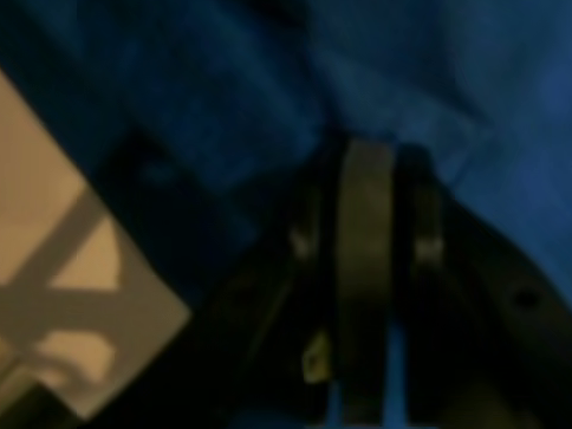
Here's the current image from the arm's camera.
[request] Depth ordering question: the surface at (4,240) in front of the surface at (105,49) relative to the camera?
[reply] no
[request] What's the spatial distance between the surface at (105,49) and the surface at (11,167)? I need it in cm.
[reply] 5.0
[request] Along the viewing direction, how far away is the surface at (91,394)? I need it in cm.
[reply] 20.0
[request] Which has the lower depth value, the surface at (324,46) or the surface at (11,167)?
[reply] surface at (324,46)
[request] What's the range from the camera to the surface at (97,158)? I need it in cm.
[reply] 16.9
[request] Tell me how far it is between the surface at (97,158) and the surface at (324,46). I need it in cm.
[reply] 6.5
